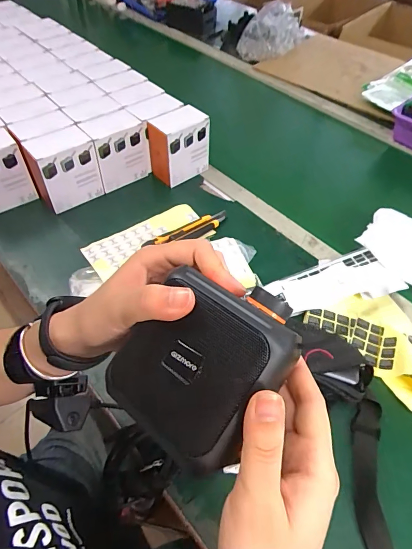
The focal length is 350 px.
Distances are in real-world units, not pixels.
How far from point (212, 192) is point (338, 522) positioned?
0.56 m

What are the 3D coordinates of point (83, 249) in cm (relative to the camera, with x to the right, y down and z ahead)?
(-20.2, -4.1, 57.7)

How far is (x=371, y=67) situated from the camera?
1083 millimetres

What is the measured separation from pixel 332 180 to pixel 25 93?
79.9cm

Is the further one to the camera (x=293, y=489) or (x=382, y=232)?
(x=382, y=232)

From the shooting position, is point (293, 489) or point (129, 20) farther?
point (129, 20)

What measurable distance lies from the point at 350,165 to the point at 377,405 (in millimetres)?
723

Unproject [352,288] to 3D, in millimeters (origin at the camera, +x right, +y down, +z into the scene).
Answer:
(208, 20, 499)

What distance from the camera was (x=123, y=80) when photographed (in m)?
0.73

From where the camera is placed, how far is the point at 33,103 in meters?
0.65

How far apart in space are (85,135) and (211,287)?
50.2 cm

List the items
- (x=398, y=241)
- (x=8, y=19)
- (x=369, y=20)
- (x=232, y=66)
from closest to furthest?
(x=398, y=241) < (x=8, y=19) < (x=232, y=66) < (x=369, y=20)

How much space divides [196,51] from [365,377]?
1213mm

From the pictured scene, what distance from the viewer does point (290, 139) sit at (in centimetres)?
107.5

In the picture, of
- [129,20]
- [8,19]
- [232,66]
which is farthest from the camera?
[129,20]

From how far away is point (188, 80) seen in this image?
1375 mm

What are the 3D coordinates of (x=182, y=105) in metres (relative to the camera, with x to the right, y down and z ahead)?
(-0.044, -0.321, 0.666)

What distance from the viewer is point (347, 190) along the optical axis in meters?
0.99

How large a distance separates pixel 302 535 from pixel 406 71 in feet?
4.02

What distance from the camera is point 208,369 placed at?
181 millimetres

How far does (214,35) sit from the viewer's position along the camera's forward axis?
1252 millimetres

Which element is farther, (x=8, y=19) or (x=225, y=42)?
(x=225, y=42)

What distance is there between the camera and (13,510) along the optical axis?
26.8 centimetres
